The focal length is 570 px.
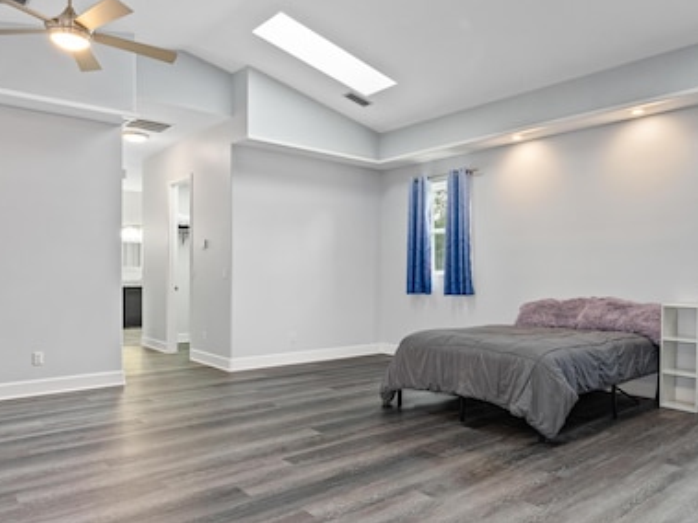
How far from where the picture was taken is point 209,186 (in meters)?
7.23

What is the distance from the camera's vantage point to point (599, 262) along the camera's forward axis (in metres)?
5.42

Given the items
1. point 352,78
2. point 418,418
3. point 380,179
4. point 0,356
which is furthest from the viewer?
point 380,179

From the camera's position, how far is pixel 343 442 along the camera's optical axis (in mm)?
3804

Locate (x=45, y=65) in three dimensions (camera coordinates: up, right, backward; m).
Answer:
(1.72, -2.63, -5.26)

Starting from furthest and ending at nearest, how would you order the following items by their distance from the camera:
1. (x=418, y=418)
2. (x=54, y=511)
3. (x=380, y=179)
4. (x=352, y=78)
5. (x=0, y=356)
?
(x=380, y=179), (x=352, y=78), (x=0, y=356), (x=418, y=418), (x=54, y=511)

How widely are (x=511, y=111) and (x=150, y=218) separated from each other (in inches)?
220

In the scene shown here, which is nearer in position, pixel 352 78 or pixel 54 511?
pixel 54 511

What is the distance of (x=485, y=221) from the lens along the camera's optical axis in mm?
6568

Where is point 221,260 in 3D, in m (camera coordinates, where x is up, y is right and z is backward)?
(0.01, -1.48, -6.97)

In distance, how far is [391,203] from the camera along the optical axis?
791cm

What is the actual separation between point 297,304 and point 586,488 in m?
4.76

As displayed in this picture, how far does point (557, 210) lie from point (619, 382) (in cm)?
216

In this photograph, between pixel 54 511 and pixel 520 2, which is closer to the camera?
pixel 54 511

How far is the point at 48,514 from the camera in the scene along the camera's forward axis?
9.25ft

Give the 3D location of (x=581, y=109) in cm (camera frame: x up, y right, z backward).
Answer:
(143, 219, -521)

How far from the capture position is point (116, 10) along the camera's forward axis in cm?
340

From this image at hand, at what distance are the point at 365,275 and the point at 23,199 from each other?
161 inches

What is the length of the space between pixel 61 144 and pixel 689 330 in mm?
5934

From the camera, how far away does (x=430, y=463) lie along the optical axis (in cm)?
338

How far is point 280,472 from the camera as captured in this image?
328 centimetres

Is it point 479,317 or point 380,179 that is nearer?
point 479,317

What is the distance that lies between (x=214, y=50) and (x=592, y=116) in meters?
3.91
